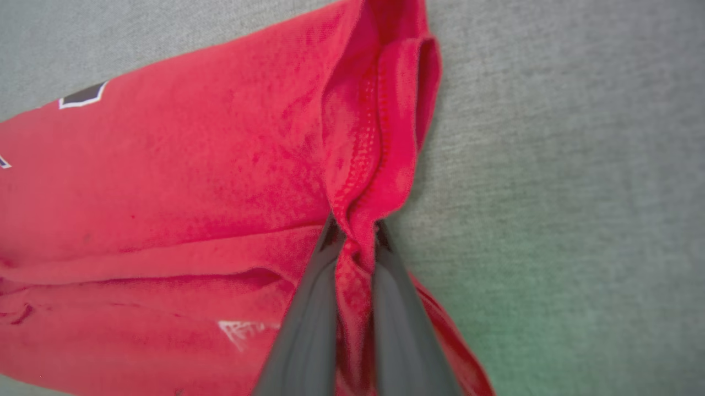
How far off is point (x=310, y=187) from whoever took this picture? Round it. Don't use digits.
nine centimetres

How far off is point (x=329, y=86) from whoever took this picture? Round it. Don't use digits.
nine centimetres

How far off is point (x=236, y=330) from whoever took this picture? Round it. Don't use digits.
ten centimetres

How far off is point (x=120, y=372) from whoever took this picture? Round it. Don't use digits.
eleven centimetres

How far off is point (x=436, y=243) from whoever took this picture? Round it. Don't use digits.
nine centimetres

